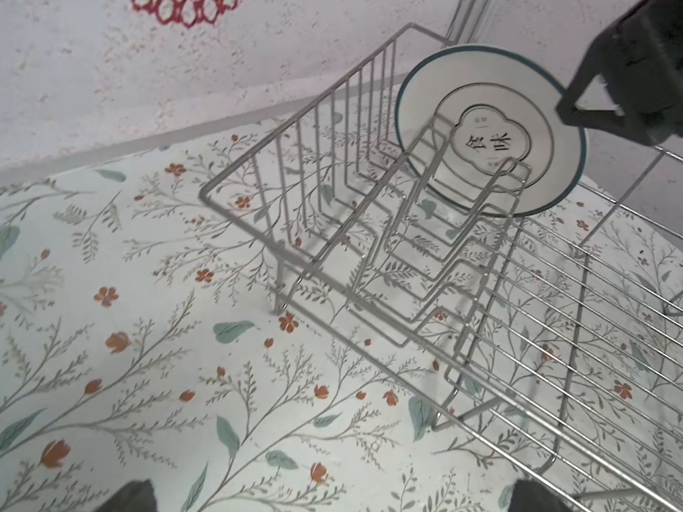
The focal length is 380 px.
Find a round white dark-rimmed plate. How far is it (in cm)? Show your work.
Pixel: (484, 86)
Endpoints: (448, 48), (528, 215)
Size in the image = sqrt((528 - 448)**2 + (215 - 48)**2) = 185 px
True size ~ 17.3 cm
Depth = focal length * true size / size in the image = 380 * 17.3 / 185 = 35.5 cm
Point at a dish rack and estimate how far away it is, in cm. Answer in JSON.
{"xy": [548, 332], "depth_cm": 37.3}
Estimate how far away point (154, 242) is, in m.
0.333
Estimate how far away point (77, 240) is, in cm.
31.8
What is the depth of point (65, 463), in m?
0.234
